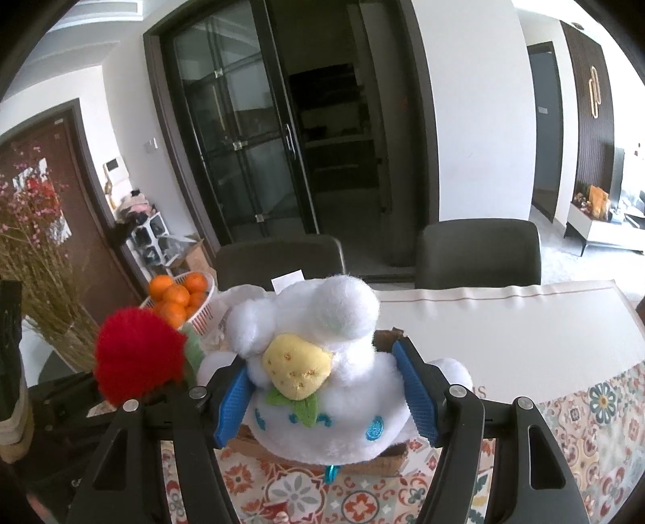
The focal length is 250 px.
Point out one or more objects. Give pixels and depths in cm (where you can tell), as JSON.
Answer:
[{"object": "brown cardboard box", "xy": [383, 464], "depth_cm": 16.7}, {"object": "patterned tablecloth", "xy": [584, 419]}, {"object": "white plush", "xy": [322, 371], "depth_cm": 8.4}]

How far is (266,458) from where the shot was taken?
0.875 ft

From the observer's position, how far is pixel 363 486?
0.808 feet

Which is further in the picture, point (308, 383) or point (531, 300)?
point (531, 300)

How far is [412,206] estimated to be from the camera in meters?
1.461

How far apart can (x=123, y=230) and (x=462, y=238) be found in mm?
2035

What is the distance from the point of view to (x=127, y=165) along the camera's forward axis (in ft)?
4.339

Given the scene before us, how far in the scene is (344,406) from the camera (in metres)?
0.085

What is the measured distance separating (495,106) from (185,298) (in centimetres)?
147.7

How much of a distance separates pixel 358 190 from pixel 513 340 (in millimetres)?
2968

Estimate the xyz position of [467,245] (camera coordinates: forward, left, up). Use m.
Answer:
(0.529, -0.340, 0.077)

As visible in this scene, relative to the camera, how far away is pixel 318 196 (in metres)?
3.240

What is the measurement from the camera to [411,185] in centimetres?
137.6

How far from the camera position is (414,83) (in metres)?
0.900

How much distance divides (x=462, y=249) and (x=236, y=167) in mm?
1388

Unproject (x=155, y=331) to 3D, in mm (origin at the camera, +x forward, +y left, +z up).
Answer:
(122, 104, -33)

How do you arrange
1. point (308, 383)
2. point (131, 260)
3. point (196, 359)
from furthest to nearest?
point (131, 260)
point (196, 359)
point (308, 383)

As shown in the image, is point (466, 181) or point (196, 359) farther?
point (466, 181)
